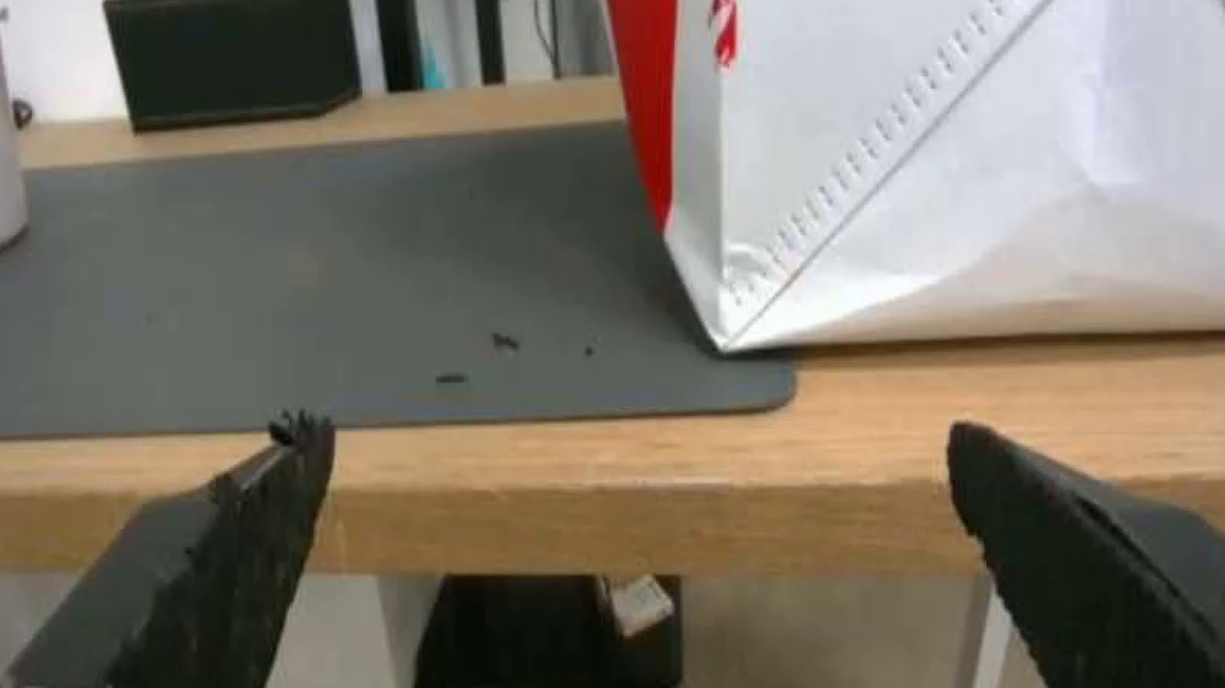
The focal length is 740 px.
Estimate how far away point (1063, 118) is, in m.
0.213
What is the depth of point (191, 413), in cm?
26.8
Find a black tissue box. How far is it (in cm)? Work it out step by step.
Pixel: (254, 51)
Opposite edges: (118, 67), (354, 40)
Size in the image = √((354 − 118)² + (67 − 40)²) = 238 px
Real size ≈ 23.2 cm
Distance from the camera = focal length × real size ÷ size in the image = 740 × 23.2 ÷ 238 = 72.1 cm
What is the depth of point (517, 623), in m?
1.338
